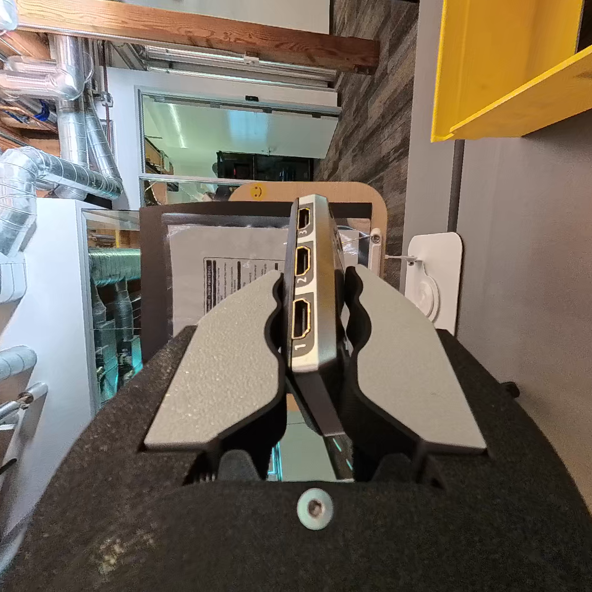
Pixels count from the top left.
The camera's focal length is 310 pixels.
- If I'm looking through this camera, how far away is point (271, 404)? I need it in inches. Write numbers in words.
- Three inches
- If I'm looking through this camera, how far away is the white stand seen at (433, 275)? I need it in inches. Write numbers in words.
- Twenty inches
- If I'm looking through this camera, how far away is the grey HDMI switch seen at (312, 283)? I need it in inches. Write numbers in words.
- Four inches
